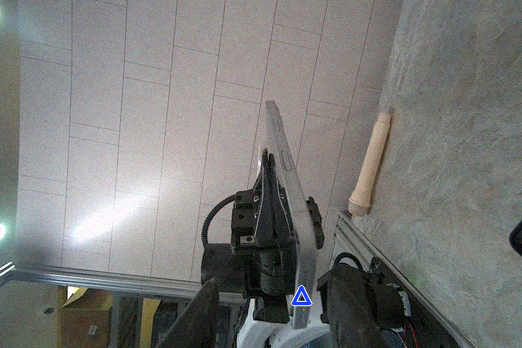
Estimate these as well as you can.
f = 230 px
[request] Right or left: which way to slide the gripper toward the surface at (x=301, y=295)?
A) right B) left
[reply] A
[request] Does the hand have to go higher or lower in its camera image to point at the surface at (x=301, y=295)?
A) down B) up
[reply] A
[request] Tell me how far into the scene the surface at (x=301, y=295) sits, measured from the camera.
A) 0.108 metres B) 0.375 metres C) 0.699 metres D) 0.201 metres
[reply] A
